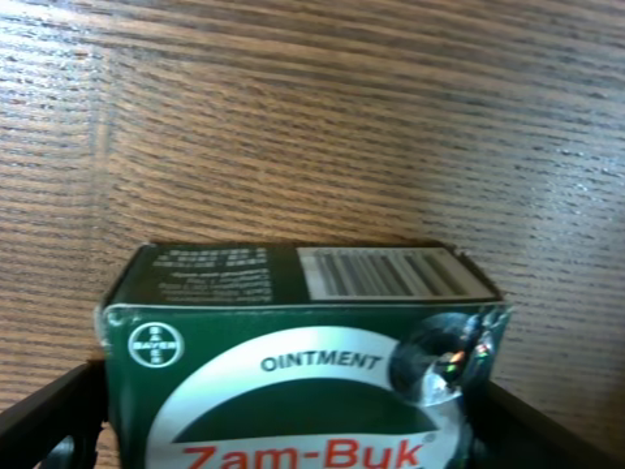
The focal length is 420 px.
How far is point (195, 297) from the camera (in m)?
0.065
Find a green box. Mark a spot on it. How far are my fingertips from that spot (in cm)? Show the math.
Where the fingertips would meet: pixel (271, 385), depth ≈ 9.5 cm
Green box: pixel (300, 353), depth ≈ 6.5 cm
Ahead = object depth - fingertip depth = 6.5 - 9.5 = -3.0 cm
Right of the fingertips ≈ 0.5 cm
Down from the fingertips ≈ -1.6 cm
Straight-line distance = √(ahead² + right² + down²) = √((-3.0)² + 0.5² + (-1.6)²) = 3.4 cm
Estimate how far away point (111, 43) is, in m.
0.075
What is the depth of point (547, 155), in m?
0.086
